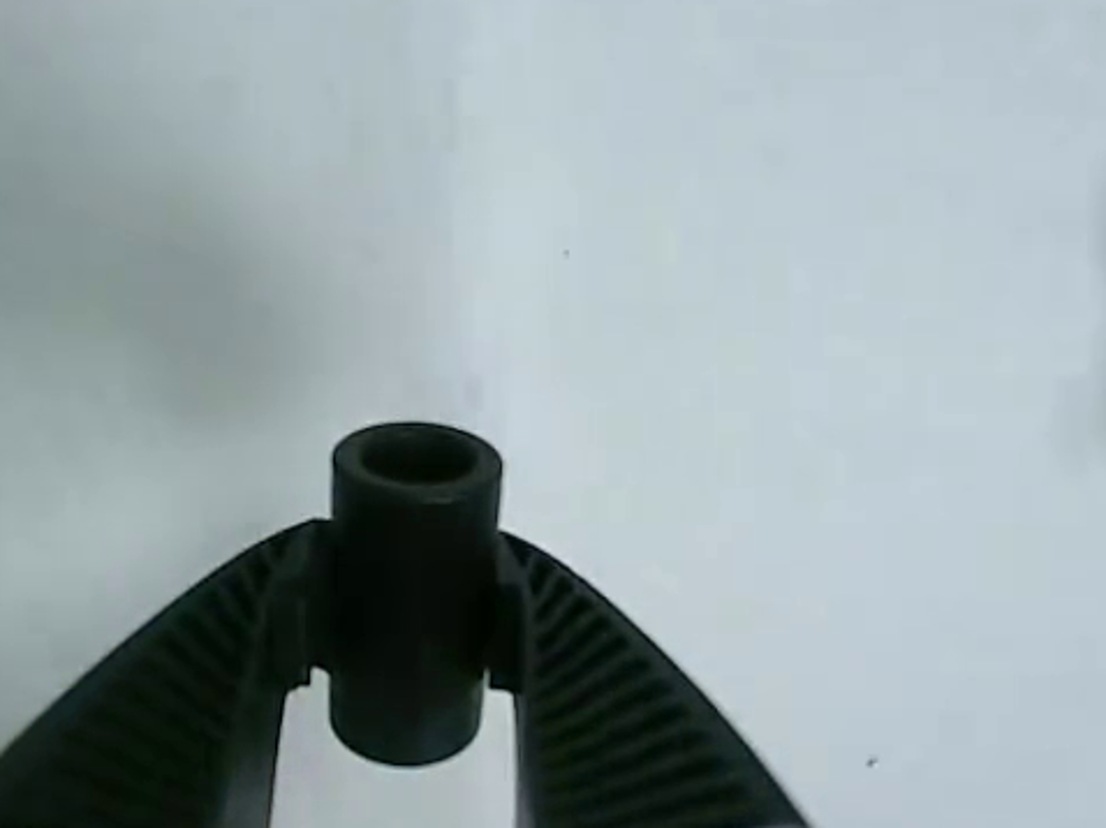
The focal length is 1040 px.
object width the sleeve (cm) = 2.0
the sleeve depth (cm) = 11.9
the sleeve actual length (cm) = 4.3
